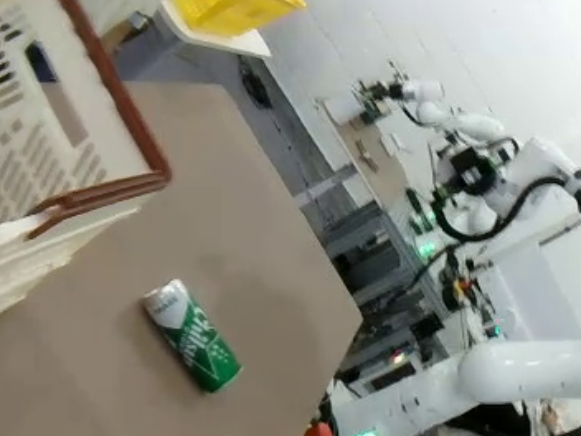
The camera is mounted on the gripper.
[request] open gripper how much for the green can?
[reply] 2.1 inches
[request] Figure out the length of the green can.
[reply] 5.3 inches
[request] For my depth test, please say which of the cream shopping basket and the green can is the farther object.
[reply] the green can
